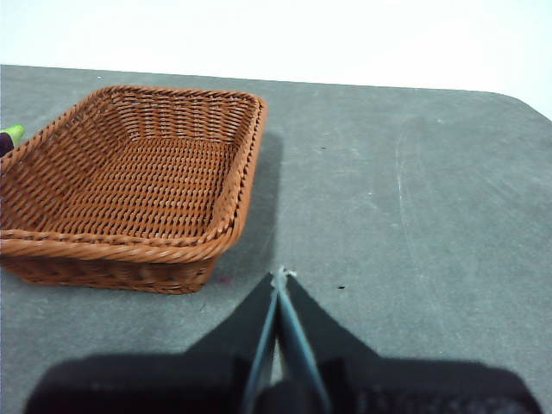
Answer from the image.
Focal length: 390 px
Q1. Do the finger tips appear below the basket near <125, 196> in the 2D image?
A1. Yes.

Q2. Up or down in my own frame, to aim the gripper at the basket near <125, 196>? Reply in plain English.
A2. To aim directly at the basket near <125, 196>, the end effector must shift, in its own frame, down.

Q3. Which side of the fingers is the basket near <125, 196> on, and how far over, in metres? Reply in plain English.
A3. I need to move sideways to line up with the basket near <125, 196>, and the move is 0.142 metres left.

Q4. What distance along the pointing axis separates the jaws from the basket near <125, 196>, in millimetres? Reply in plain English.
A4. The forward offset of the basket near <125, 196> from the gripper's fingertips along the tool axis is 217 millimetres.

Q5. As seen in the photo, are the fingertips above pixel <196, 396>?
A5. Yes.

